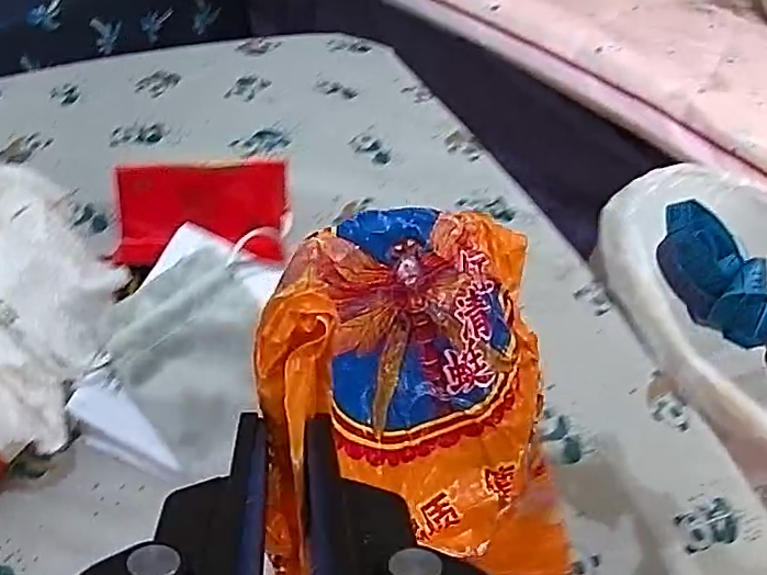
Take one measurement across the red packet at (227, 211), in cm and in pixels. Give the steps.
Actual size ≈ 9.1 cm
Edge pixels: (119, 216), (287, 209)
Size in pixels = √((287 − 119)² + (216 − 209)²) = 168 px
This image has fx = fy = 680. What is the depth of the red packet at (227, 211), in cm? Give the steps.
Depth = focal length × actual size / size in pixels = 680 × 9.1 / 168 = 36.8 cm
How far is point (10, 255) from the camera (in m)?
0.279
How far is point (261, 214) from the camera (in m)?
0.362
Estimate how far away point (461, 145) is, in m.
0.455
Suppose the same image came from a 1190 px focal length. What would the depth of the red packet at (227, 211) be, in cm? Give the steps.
Depth = focal length × actual size / size in pixels = 1190 × 9.1 / 168 = 64.5 cm
